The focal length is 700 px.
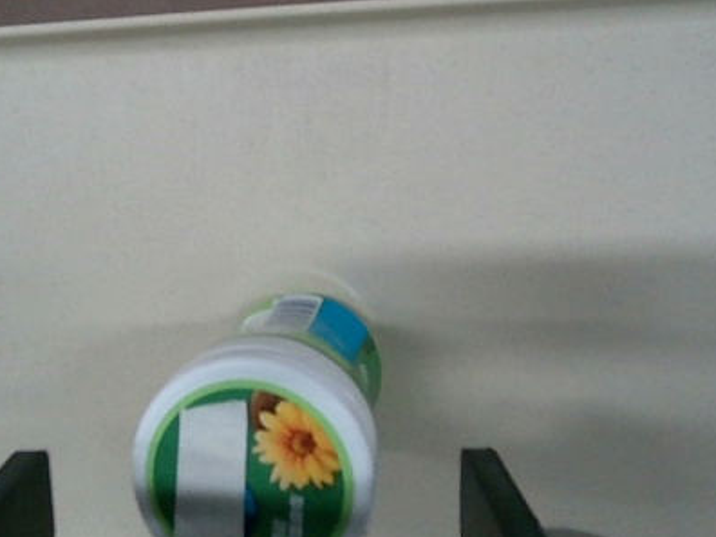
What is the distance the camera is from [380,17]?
0.216 meters

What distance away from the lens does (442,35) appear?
21.7cm

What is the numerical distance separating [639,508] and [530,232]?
96 mm

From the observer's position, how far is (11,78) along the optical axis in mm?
227

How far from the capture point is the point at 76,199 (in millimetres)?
233

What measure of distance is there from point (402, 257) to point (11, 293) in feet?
0.453

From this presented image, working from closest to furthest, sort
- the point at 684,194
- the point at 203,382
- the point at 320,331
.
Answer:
the point at 203,382
the point at 320,331
the point at 684,194

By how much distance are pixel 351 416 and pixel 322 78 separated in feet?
0.375

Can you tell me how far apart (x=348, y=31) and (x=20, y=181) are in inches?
4.89

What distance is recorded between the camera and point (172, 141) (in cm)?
22.8

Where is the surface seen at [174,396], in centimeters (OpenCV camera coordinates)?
(-4.2, 2.9, 15.9)

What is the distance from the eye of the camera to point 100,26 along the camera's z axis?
0.218 metres

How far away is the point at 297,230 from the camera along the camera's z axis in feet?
0.754

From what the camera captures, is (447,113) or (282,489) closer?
(282,489)

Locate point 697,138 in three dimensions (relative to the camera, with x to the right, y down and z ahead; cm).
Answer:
(10.3, -4.0, 21.7)

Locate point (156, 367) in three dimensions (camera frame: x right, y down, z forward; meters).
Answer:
(-0.070, 0.034, 0.240)

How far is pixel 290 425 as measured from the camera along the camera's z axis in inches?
6.19

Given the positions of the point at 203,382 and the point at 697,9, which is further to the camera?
the point at 697,9

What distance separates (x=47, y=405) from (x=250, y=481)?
0.122m

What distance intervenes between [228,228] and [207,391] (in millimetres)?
85

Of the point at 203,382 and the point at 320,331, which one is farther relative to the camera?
the point at 320,331

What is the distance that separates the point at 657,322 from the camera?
227mm

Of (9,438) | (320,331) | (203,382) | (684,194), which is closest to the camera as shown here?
(203,382)
